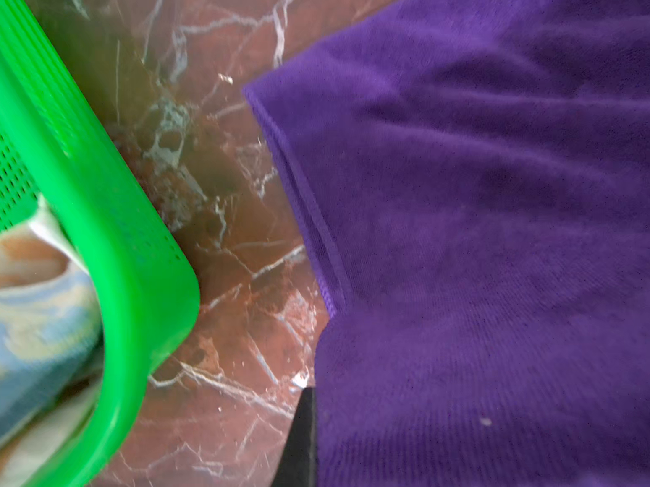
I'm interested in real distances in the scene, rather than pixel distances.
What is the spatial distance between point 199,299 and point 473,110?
7.99 inches

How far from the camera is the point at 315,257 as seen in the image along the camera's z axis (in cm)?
18.4

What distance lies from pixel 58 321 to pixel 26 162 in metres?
0.061

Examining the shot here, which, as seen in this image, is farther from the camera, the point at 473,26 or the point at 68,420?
the point at 473,26

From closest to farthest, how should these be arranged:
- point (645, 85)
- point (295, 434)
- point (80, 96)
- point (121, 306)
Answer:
point (295, 434) < point (121, 306) < point (645, 85) < point (80, 96)

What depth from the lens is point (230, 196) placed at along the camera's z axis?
7.89 inches

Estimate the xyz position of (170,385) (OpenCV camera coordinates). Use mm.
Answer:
(-116, 100, 212)

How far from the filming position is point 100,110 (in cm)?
22.2

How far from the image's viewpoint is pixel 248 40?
0.196m

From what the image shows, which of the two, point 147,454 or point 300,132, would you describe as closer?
point 300,132

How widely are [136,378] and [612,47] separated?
257 mm

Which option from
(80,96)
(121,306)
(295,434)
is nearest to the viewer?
(295,434)

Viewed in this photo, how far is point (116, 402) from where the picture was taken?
106mm

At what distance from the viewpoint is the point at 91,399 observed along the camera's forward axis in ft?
0.442

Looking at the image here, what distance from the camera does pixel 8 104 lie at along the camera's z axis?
112mm

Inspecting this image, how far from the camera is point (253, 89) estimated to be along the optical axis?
7.60 inches

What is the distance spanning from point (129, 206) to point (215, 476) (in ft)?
0.615

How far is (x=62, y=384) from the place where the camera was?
12.8 centimetres

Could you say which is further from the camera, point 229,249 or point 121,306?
point 229,249

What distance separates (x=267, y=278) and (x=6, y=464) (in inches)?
5.28

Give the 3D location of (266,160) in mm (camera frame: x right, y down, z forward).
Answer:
(-41, -54, 195)

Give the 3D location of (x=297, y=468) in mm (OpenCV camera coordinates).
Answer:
(-6, 47, 63)

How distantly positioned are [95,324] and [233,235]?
92 millimetres
